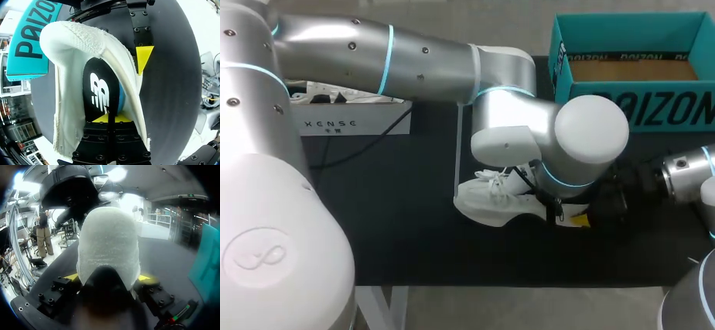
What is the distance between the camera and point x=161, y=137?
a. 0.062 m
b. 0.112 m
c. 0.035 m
b
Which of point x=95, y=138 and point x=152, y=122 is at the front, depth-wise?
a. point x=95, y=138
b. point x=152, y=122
a
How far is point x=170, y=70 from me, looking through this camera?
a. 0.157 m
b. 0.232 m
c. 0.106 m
c
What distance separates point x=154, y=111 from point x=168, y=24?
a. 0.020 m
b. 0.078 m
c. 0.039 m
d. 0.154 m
d
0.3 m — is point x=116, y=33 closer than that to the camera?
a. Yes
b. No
a
